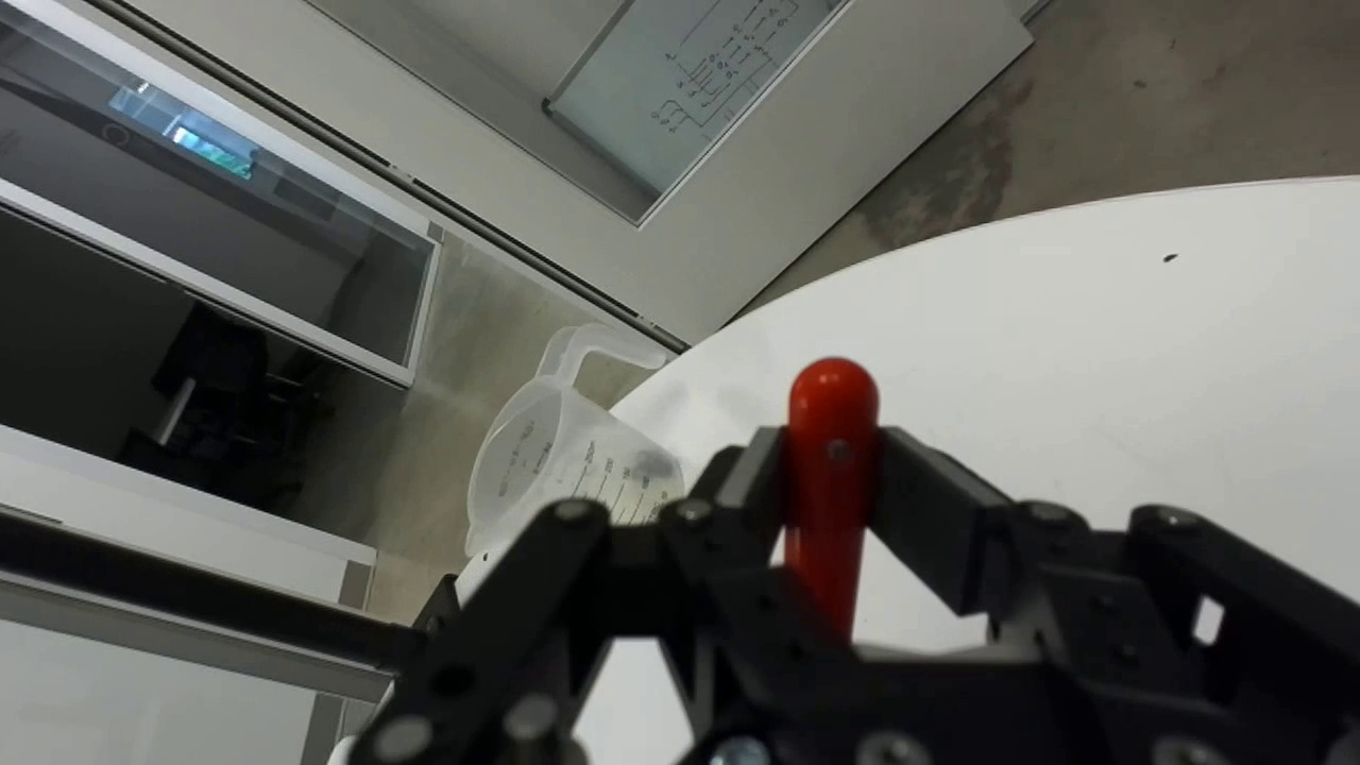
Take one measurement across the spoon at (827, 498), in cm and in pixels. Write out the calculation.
Physical size: about 1.6 cm
Opposite edges: (789, 498), (871, 500)
Size in pixels = sqrt((871 - 789)^2 + (500 - 498)^2) = 82 px
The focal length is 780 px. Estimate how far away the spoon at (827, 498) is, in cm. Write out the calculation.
Depth = focal length * physical size / size in pixels = 780 * 1.6 / 82 = 15.2 cm
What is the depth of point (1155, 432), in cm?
23.3
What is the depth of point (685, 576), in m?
0.104
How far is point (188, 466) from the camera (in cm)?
332.0
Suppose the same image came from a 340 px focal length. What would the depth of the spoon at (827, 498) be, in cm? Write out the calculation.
Depth = focal length * physical size / size in pixels = 340 * 1.6 / 82 = 6.6 cm
